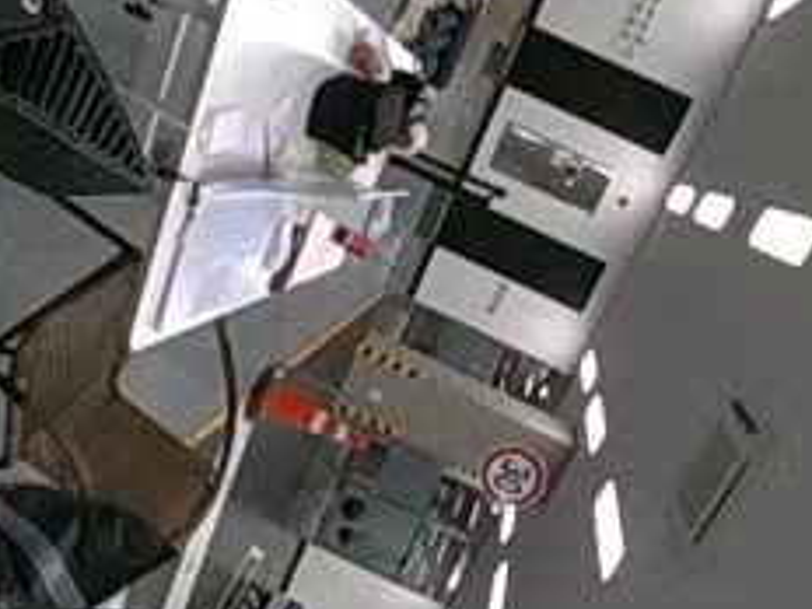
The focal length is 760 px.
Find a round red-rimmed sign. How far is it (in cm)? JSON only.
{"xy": [512, 470], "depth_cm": 527.7}
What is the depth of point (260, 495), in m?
7.264
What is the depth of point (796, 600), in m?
2.913
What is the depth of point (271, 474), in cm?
734.1
